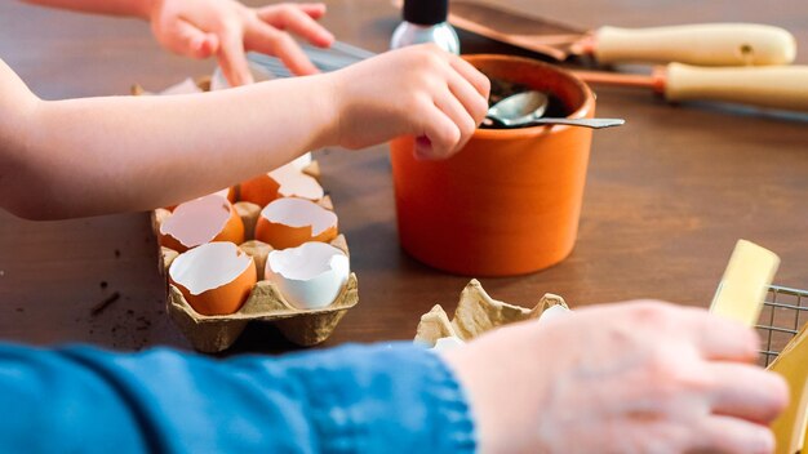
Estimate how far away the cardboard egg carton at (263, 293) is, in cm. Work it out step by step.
Edges: (177, 329), (354, 273)
Real size ≈ 9.3 cm
Size in the image = √((354 - 177)² + (329 - 273)²) = 186 px
Focal length ≈ 1780 px
Depth = focal length × real size / size in the image = 1780 × 9.3 / 186 = 89.0 cm
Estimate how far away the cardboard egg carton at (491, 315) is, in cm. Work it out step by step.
Edges: (414, 341), (559, 295)
Real size ≈ 7.5 cm
Size in the image = √((559 - 414)² + (341 - 295)²) = 152 px
Depth = focal length × real size / size in the image = 1780 × 7.5 / 152 = 87.8 cm
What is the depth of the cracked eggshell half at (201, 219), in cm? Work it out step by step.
Edges: (158, 230), (241, 218)
Real size ≈ 4.5 cm
Size in the image = √((241 - 158)² + (230 - 218)²) = 84 px
Depth = focal length × real size / size in the image = 1780 × 4.5 / 84 = 95.4 cm
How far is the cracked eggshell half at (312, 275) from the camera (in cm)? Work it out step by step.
Edges: (264, 275), (349, 275)
Real size ≈ 4.3 cm
Size in the image = 349 - 264 = 85 px
Depth = focal length × real size / size in the image = 1780 × 4.3 / 85 = 90.0 cm
